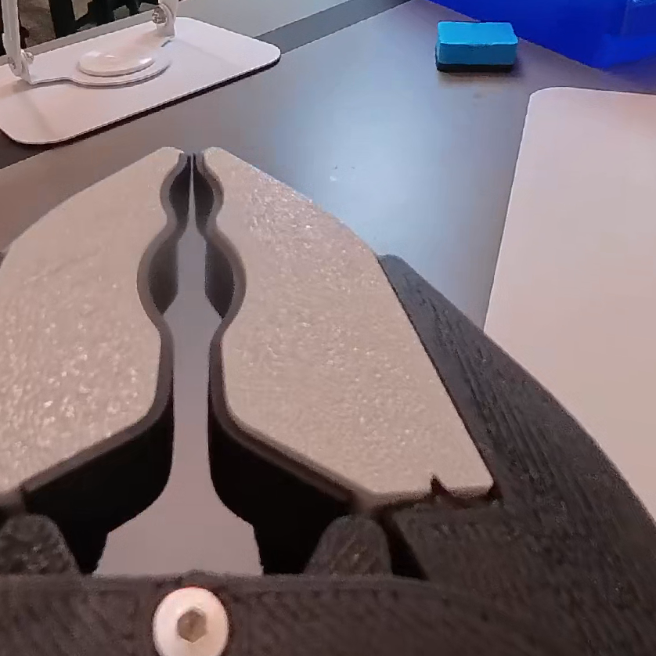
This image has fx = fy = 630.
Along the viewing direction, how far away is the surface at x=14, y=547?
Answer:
~0.059 m.
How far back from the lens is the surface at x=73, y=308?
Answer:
~0.082 m.
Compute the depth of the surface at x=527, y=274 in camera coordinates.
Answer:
~0.290 m.
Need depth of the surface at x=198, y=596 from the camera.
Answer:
~0.057 m.
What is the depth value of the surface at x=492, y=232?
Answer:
~0.313 m.
